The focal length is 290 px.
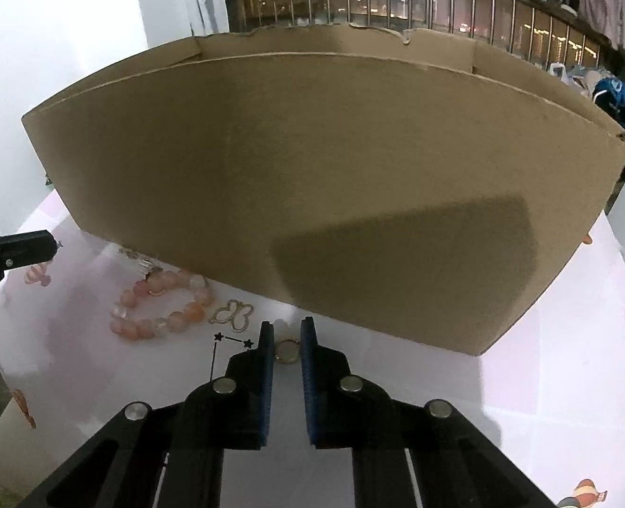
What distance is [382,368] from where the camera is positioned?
11.7 centimetres

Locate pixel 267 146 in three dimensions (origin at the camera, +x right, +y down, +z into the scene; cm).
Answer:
(-1.2, -2.9, 7.2)

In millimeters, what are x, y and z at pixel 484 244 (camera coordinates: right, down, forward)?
(48, -3, 71)

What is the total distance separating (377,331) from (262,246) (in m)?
0.065

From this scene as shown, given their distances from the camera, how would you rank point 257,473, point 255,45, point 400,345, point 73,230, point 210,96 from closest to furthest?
point 210,96, point 257,473, point 400,345, point 73,230, point 255,45

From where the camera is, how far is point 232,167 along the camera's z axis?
8.2 cm

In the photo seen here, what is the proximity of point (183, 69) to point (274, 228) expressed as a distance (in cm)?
5.9

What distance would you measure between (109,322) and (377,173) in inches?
6.10

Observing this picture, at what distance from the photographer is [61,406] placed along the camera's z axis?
0.092 m

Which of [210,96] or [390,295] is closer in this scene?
[210,96]

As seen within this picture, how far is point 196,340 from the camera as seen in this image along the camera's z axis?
12.6 centimetres

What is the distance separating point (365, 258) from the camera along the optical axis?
9.4 centimetres

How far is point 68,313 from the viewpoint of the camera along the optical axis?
0.132 metres

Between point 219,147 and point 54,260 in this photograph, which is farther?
point 54,260

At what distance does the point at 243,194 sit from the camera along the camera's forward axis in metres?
0.090

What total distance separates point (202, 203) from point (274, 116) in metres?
0.051

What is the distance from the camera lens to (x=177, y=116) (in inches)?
2.83

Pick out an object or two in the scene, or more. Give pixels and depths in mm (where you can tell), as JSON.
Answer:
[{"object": "gold butterfly charm", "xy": [236, 316], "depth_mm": 135}, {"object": "small gold ring", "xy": [287, 352]}, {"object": "cardboard box", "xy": [312, 160], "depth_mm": 71}, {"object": "pink bead bracelet", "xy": [147, 328]}]
